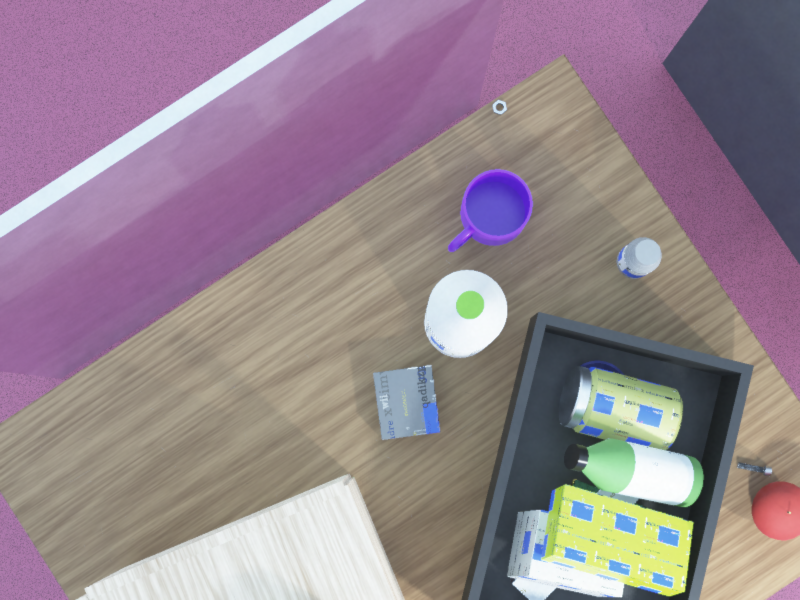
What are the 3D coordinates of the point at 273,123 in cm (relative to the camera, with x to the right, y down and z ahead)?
(-16.1, -22.5, 205.9)

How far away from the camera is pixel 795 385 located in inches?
115.59

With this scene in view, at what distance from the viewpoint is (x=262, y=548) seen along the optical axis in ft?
5.729

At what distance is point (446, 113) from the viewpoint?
2.837 m

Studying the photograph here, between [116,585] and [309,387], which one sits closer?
[116,585]

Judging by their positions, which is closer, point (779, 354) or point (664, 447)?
point (664, 447)

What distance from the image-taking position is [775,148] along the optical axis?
2.673 m

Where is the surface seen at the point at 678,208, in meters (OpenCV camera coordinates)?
(0.510, -0.168, 2.960)

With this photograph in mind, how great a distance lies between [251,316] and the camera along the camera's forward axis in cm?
201.9

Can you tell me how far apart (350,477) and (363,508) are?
8.7cm

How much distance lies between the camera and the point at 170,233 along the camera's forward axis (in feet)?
7.583

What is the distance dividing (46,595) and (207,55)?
102.5 centimetres

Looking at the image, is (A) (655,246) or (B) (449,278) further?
(A) (655,246)

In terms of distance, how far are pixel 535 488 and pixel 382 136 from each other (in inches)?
33.26

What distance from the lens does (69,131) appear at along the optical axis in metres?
2.971

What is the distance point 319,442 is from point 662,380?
0.433 metres

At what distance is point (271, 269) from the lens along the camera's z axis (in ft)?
6.639
